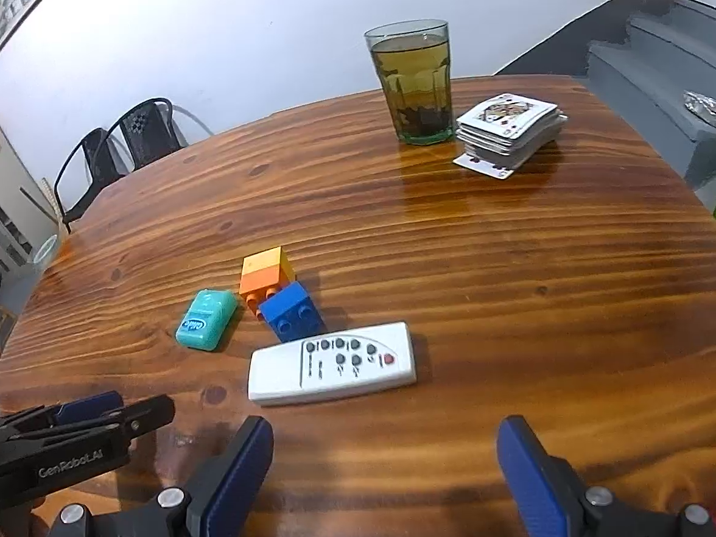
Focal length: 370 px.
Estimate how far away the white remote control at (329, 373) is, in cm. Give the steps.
Actual span ~ 4.0 cm
Edges: (323, 334), (334, 398)
Apparent span = sqrt((334 - 323)**2 + (398 - 334)**2) = 65 px
Depth = focal length * actual span / apparent span = 370 * 4.0 / 65 = 22.8 cm
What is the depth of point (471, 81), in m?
0.486
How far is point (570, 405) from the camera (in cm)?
18.7
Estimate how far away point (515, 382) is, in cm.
20.3
